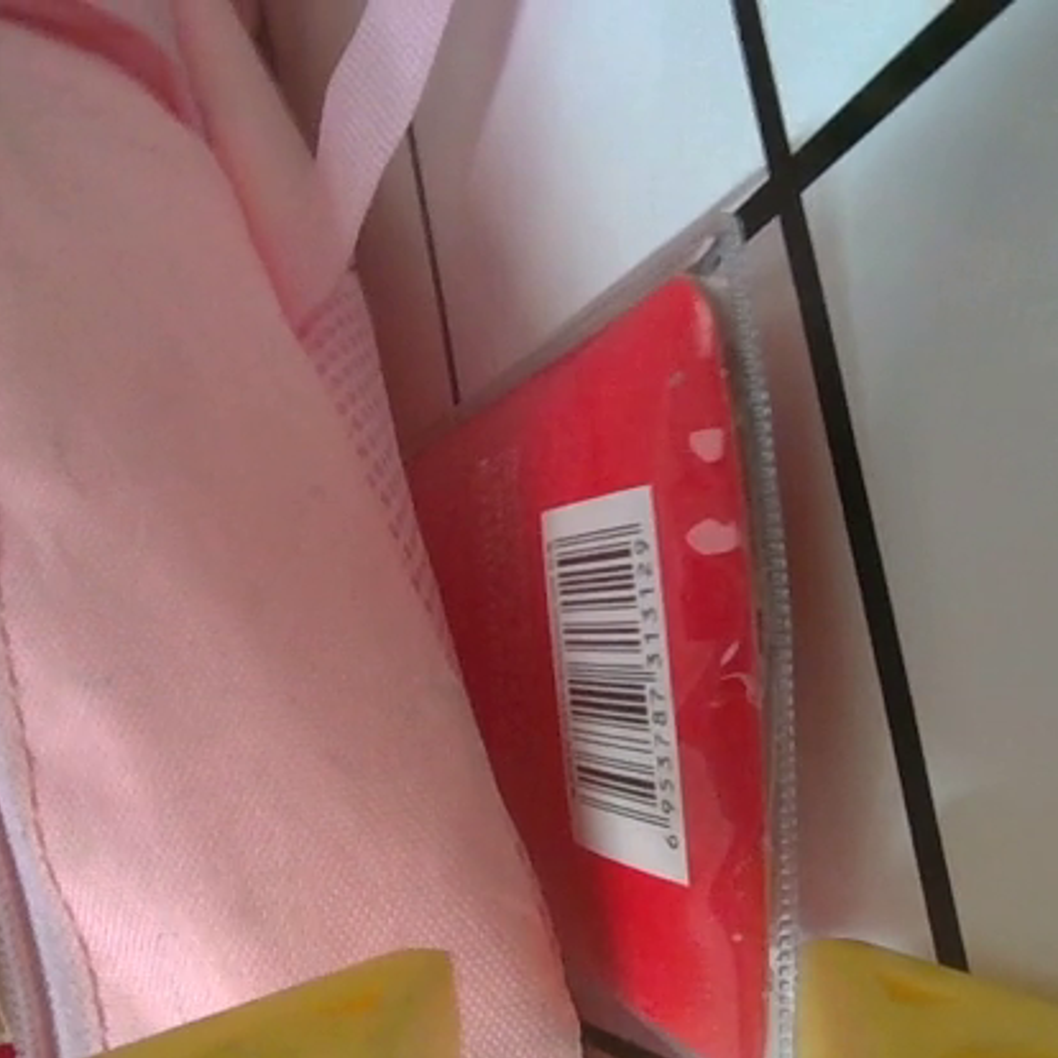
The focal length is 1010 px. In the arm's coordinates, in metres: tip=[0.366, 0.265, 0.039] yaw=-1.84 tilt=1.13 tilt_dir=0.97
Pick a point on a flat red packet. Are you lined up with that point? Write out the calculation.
Flat red packet: pixel (647, 742)
Spot straight below the gripper: (755, 961)
Error right in the picture ≈ -0.015 m
Error up in the picture ≈ 0.019 m
Picture right, in the arm's axes = (cos(yaw), sin(yaw)) = (cos(-1.84), sin(-1.84)) = (-0.266, -0.964)
Picture up, in the arm's axes = (-sin(yaw), cos(yaw)) = (0.964, -0.266)
Move = error right × picture right + error up × picture up = -0.015 × (-0.266, -0.964) + 0.019 × (0.964, -0.266) = (0.022, 0.009) m
Goal = tip + move = (0.366, 0.265) + (0.022, 0.009) = (0.388, 0.274) m
Distance to move = √(0.022² + 0.009²) = 0.024 m
Lined up (within 0.02 m)? 0.024 ≥ 0.02, so no
